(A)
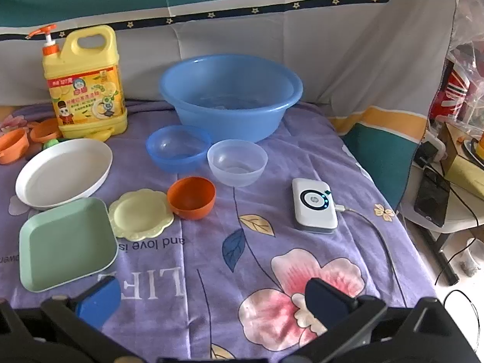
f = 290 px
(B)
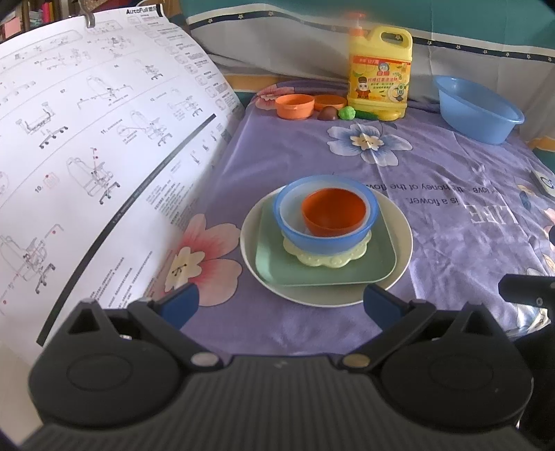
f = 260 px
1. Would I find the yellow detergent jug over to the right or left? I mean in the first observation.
left
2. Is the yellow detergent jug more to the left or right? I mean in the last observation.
right
